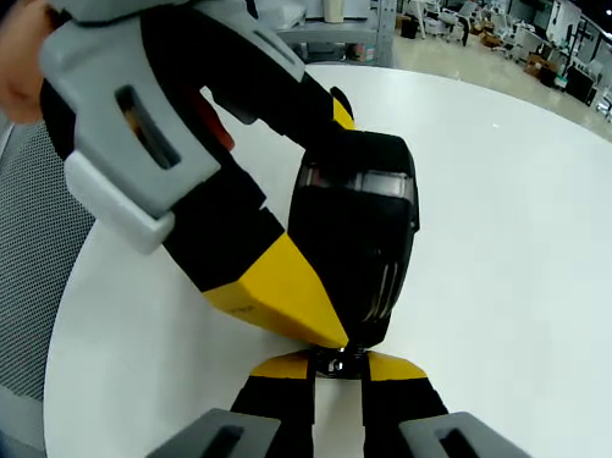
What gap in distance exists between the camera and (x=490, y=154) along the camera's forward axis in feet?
0.666

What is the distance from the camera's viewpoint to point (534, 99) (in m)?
1.833

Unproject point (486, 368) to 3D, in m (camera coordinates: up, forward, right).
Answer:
(-0.081, 0.105, 0.100)

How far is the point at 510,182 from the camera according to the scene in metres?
0.180

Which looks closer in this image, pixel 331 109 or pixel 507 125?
pixel 331 109

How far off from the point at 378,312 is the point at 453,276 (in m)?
0.085

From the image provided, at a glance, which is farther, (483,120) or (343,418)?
(483,120)

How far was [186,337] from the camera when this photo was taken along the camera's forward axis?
0.451 feet

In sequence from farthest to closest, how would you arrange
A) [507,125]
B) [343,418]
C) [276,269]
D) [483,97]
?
[483,97], [507,125], [343,418], [276,269]

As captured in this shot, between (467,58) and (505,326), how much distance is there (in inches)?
152.98

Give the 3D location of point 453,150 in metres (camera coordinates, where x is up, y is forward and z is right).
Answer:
(0.075, 0.207, 0.137)

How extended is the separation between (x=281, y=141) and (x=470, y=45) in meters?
4.701

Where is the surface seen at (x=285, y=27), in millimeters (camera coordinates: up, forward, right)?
(635, 638, -91)

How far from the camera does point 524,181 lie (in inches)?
7.07

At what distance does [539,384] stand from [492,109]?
0.333 m

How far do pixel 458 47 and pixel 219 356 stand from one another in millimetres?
4486

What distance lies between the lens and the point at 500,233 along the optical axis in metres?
0.153

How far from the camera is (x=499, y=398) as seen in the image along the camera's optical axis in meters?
0.092

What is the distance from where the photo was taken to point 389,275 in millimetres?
79

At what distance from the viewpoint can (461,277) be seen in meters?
0.140

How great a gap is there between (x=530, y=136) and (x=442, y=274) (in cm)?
26.2

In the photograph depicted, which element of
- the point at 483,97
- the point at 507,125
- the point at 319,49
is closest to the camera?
the point at 507,125

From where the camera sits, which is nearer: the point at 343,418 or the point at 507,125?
the point at 343,418
